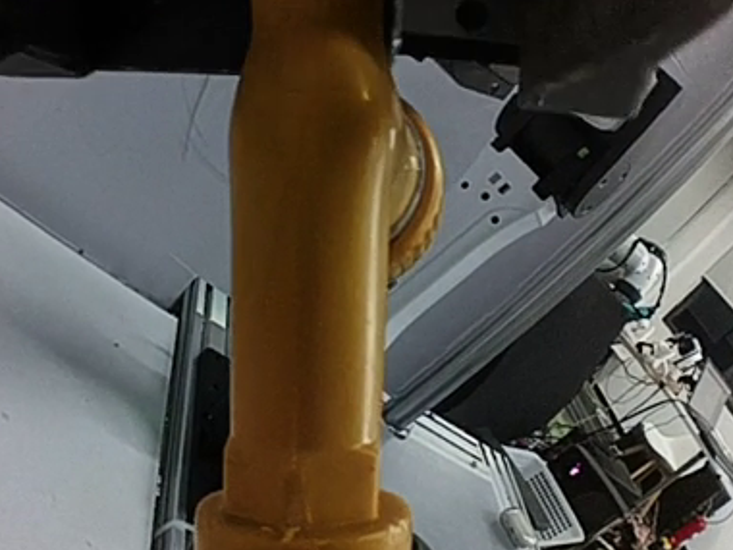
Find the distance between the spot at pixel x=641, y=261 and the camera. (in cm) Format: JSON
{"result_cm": 194.3}
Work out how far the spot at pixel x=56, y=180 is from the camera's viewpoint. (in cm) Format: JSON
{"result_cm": 58.5}
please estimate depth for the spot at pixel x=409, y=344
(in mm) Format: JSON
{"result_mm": 765}
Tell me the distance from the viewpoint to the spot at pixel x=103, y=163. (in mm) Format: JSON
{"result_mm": 586}
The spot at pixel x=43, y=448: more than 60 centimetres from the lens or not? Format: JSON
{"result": false}
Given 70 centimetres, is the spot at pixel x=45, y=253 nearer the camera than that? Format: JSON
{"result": true}
